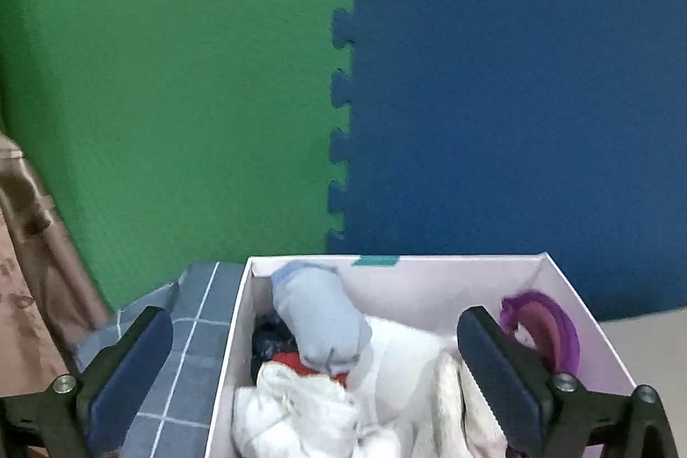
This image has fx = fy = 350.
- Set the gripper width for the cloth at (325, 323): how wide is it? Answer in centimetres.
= 4.6
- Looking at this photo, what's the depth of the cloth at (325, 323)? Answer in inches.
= 8.7
